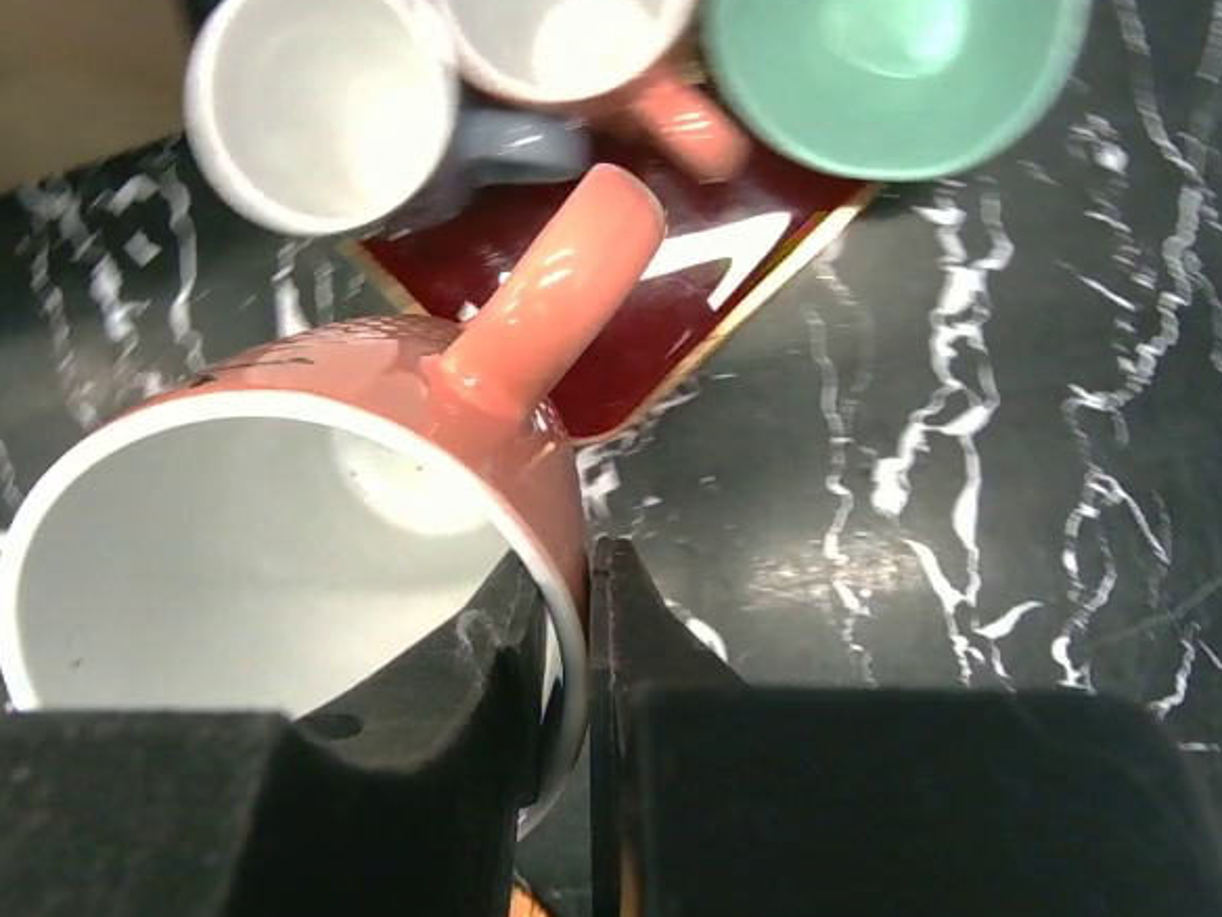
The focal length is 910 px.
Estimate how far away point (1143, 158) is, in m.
0.299
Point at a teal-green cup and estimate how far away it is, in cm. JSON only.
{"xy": [890, 42], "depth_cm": 29.2}
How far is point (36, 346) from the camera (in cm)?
34.7
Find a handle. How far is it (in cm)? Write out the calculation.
Position in the image: (545, 315)
Edges: (473, 403), (645, 187)
Span in the image = sqrt((645 - 473)**2 + (403 - 187)**2) = 276 px
True span ~ 3.9 cm
Depth = focal length * true span / span in the image = 910 * 3.9 / 276 = 12.9 cm
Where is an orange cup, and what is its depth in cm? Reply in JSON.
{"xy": [279, 522], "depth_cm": 16.9}
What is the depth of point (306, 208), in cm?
24.0
